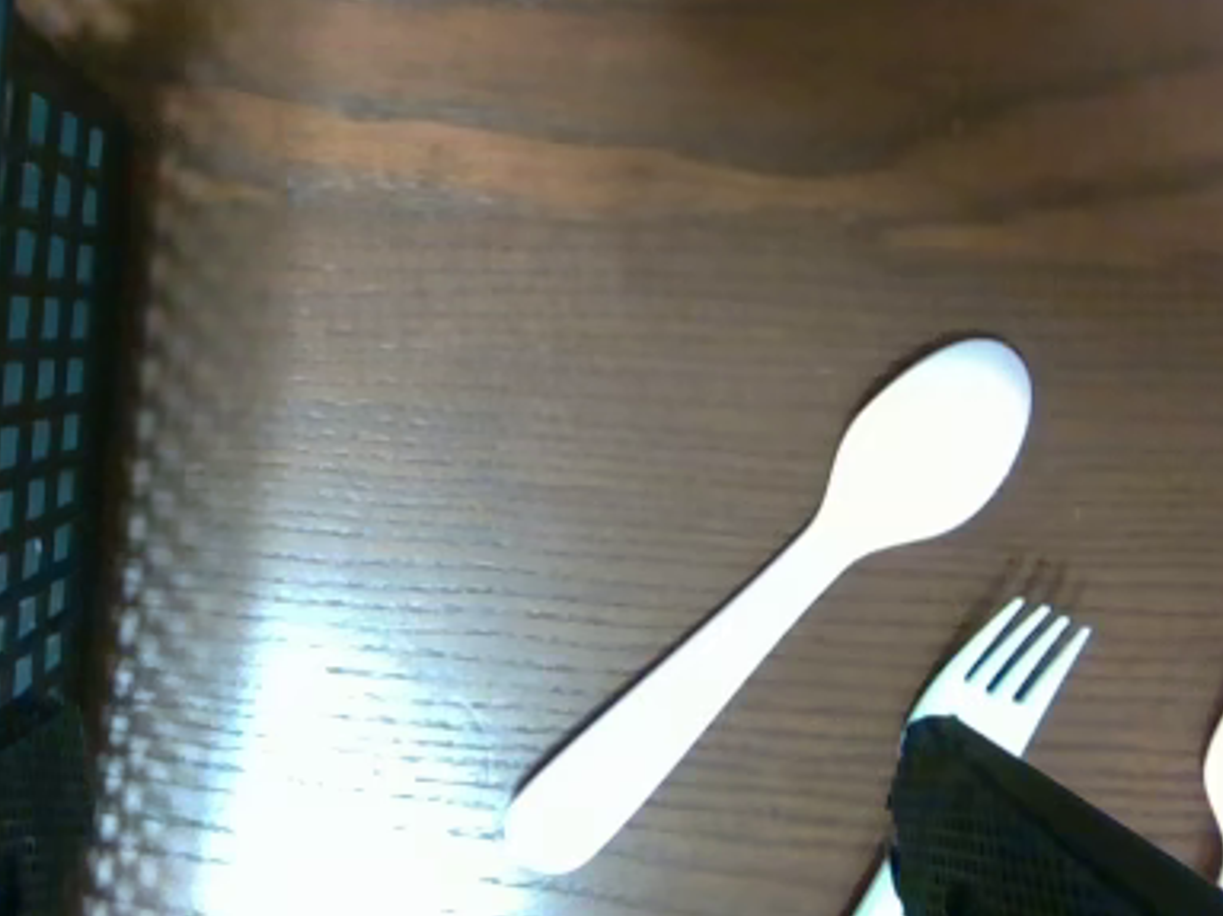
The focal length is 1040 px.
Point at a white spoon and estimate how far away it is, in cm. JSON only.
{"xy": [934, 438], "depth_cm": 23.0}
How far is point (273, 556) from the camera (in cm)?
24.6
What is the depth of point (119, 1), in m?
0.24
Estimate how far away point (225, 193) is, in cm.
24.1
